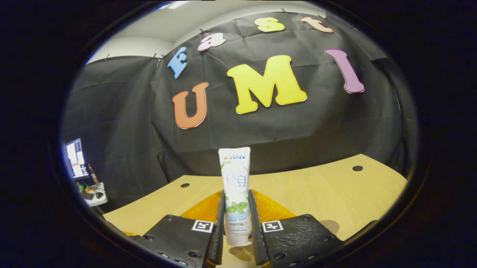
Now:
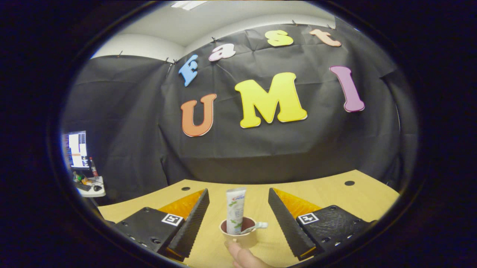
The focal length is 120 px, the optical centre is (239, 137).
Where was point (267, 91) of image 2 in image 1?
[261, 74]
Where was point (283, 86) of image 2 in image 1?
[278, 68]
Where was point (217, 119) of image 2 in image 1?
[211, 107]
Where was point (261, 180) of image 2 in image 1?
[263, 169]
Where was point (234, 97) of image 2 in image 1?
[227, 83]
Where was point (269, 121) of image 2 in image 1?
[267, 105]
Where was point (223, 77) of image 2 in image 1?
[213, 65]
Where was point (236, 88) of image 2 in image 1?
[228, 73]
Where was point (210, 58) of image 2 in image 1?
[199, 48]
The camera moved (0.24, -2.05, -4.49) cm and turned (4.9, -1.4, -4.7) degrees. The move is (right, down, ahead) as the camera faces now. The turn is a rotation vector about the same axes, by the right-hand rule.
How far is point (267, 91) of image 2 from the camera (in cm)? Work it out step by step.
In image 1: (261, 74)
Lens distortion: too large to triangulate
Depth by eye ~ 60.6 cm
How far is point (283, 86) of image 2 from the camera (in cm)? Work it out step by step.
In image 1: (278, 68)
Lens distortion: too large to triangulate
Depth by eye ~ 56.4 cm
